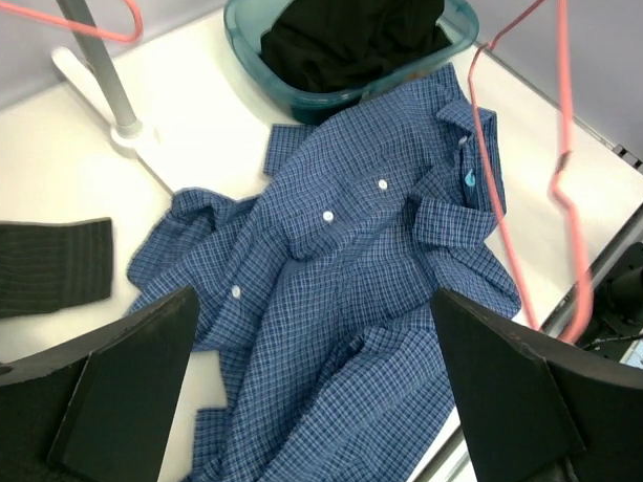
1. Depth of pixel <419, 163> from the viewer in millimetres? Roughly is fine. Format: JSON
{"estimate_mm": 549}
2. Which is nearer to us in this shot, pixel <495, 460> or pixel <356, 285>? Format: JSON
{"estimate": "pixel <495, 460>"}
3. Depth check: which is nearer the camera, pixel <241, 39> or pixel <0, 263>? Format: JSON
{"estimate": "pixel <0, 263>"}
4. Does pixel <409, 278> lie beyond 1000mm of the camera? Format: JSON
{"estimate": false}
